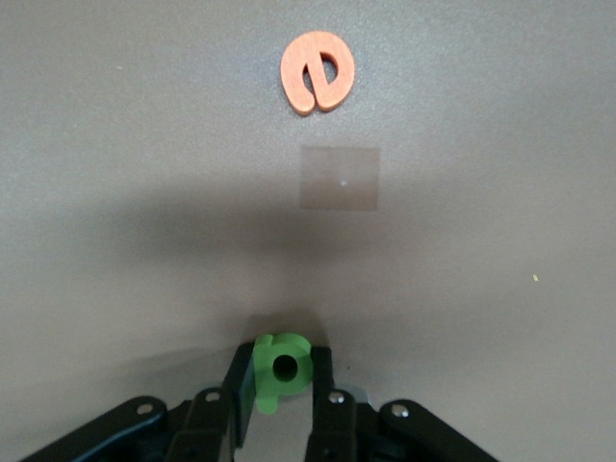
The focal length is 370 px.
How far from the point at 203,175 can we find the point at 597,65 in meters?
0.151

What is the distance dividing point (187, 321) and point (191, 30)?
0.367 ft

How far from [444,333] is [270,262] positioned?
78mm

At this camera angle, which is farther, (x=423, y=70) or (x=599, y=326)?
(x=599, y=326)

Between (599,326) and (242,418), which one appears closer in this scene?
(242,418)

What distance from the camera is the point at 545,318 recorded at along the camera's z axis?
154 mm

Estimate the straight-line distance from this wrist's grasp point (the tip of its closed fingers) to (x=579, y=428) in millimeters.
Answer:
134

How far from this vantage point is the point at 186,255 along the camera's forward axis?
14.8cm

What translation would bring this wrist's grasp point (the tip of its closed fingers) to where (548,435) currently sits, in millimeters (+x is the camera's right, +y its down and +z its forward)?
(117, 31, 1)

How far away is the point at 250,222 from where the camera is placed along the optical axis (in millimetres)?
146

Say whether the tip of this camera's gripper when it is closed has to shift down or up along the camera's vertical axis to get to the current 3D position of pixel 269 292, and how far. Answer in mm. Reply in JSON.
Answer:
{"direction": "up", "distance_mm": 35}

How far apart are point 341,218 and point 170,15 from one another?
95 mm

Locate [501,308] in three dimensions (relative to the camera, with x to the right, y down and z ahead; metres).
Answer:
(0.079, 0.031, 0.153)

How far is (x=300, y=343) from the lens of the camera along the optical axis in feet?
0.490

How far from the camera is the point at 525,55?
0.439 ft

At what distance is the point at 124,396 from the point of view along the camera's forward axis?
16.1 centimetres

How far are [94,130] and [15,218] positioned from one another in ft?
0.158

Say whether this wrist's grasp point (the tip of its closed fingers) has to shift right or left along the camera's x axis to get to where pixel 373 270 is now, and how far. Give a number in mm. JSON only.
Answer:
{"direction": "right", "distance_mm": 36}

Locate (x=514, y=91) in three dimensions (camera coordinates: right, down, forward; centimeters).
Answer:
(7.5, -5.2, 13.6)

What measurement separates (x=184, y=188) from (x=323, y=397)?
0.091 meters

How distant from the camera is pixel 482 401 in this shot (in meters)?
0.162

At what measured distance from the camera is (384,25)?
13.2 centimetres

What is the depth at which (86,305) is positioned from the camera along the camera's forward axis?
0.500ft

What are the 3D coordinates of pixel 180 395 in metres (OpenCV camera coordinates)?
(-0.057, 0.071, 0.161)

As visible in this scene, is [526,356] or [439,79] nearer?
[439,79]
